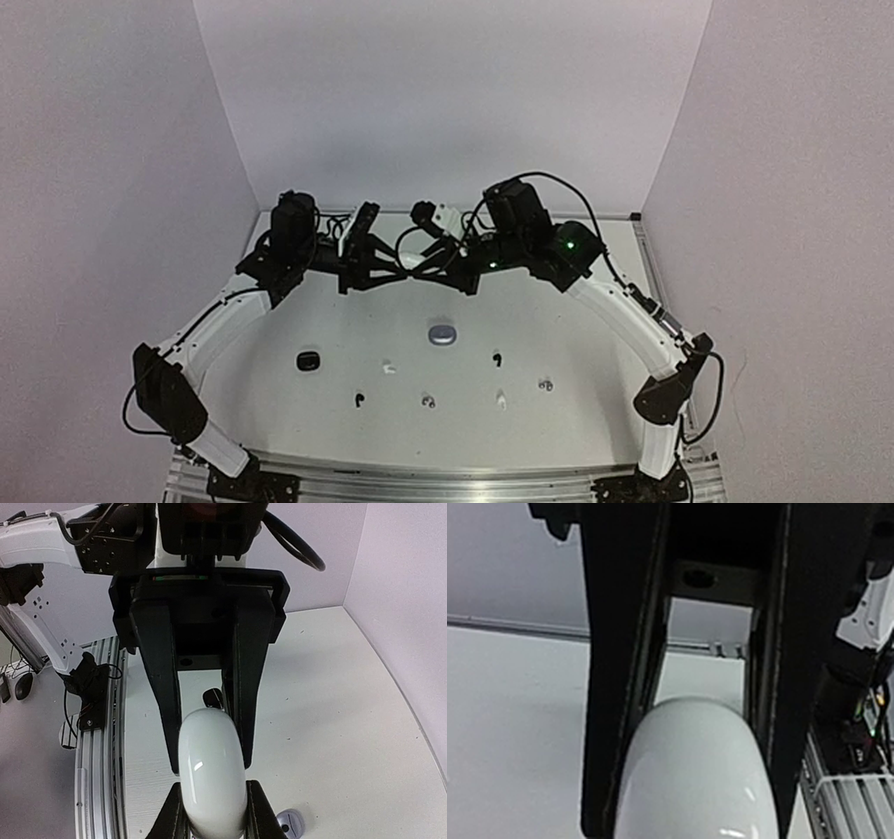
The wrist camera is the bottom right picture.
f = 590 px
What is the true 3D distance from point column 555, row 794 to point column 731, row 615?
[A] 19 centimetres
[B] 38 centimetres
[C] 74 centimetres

[B]

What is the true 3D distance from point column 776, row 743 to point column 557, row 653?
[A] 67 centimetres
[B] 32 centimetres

[A]

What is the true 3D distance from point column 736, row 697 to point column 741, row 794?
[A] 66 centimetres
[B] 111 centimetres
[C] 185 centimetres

[A]

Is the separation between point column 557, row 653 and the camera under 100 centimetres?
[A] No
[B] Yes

[B]

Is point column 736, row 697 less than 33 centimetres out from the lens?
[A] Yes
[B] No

[B]

